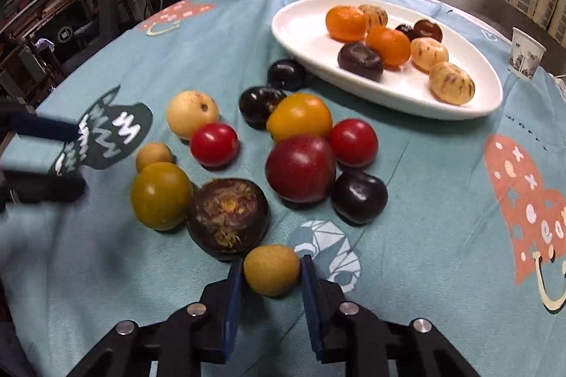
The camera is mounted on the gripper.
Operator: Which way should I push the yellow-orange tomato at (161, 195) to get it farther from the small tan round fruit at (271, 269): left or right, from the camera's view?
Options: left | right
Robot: left
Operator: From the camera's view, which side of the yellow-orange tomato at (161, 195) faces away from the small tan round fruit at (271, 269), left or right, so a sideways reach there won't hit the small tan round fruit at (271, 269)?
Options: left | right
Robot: left
